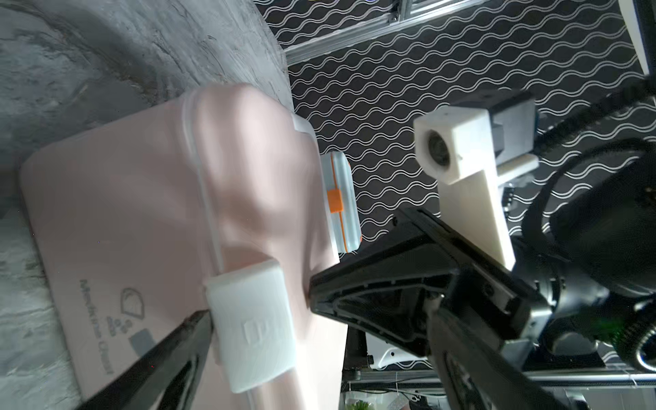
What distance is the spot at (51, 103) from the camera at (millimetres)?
154 millimetres
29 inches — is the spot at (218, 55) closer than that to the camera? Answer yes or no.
yes
